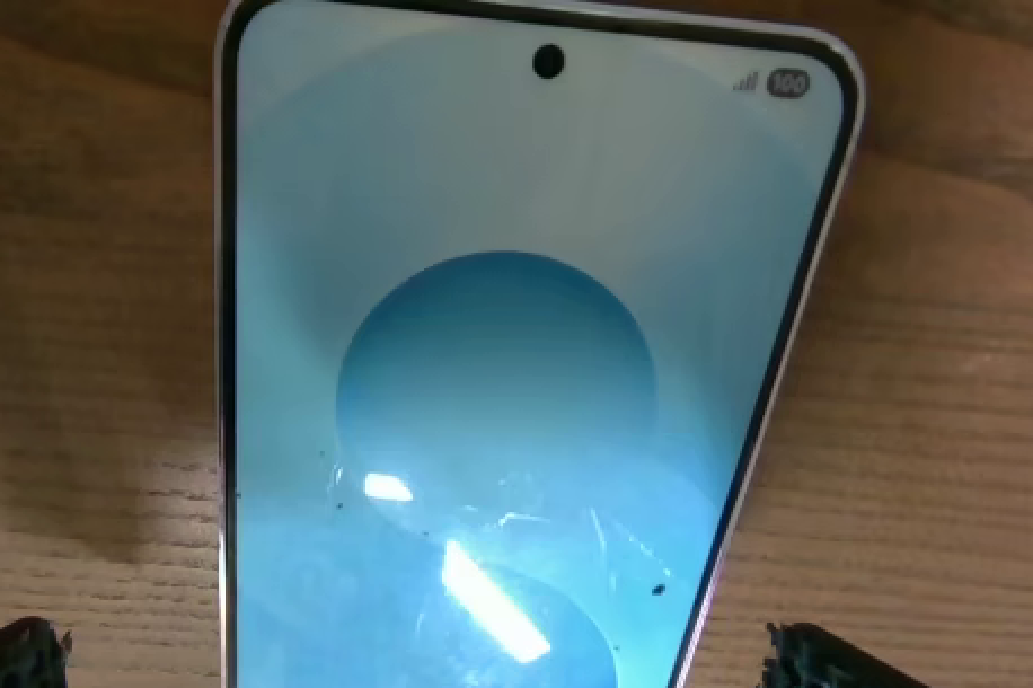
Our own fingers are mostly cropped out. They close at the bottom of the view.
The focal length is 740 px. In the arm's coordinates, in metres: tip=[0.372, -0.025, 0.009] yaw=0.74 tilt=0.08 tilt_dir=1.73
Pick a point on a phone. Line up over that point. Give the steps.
Phone: pixel (528, 179)
Going straight down, the gripper lands at: (401, 608)
Error right in the picture: about 0.014 m
Error up in the picture: about 0.060 m
Picture right, in the arm's axes = (cos(yaw), sin(yaw)) = (cos(0.74), sin(0.74)) = (0.738, 0.674)
Picture up, in the arm's axes = (-sin(yaw), cos(yaw)) = (-0.674, 0.738)
Move = error right * picture right + error up * picture up = 0.014 * (0.738, 0.674) + 0.060 * (-0.674, 0.738) = (-0.030, 0.054) m
Target = tip + move = (0.372, -0.025) + (-0.030, 0.054) = (0.342, 0.029) m
Distance to move = sqrt((-0.030)^2 + 0.054^2) = 0.062 m
Lined up already (within 0.02 m)? 0.062 >= 0.02, so no
